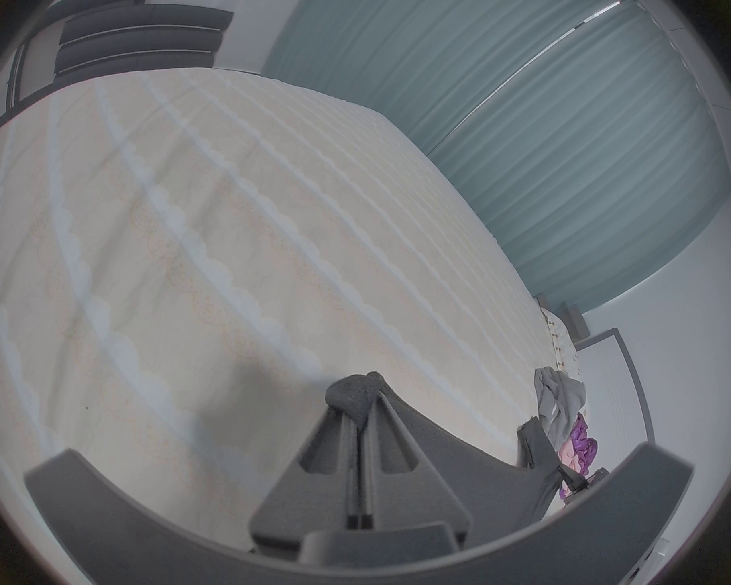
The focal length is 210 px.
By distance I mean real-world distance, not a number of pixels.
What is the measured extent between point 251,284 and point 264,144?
20.0cm

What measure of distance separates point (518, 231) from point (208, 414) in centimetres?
160.6

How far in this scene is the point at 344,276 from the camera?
0.643ft

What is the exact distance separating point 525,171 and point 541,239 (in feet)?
1.511

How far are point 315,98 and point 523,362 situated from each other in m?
0.881

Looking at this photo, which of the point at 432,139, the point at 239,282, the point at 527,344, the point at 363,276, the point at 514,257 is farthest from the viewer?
the point at 514,257

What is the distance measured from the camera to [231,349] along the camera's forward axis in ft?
0.364

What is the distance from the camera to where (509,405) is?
0.297m

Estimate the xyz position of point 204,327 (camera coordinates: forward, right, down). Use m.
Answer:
(0.106, -0.097, 0.022)

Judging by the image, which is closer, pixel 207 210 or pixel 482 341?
pixel 207 210

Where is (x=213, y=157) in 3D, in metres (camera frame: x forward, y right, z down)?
(0.155, -0.152, -0.135)

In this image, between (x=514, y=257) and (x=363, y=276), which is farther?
(x=514, y=257)

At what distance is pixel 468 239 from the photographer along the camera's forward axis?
0.555 m

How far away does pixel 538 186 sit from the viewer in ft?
3.136

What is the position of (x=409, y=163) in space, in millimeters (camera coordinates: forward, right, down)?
(582, 141, -403)

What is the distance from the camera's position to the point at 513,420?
28.6cm

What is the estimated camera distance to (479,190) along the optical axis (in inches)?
44.47

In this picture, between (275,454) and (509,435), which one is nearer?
(275,454)

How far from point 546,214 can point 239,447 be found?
1640 millimetres

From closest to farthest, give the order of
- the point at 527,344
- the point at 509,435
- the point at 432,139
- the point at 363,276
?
the point at 363,276
the point at 509,435
the point at 527,344
the point at 432,139

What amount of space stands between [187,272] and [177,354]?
0.175ft

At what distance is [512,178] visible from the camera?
3.292ft

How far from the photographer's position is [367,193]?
0.300m
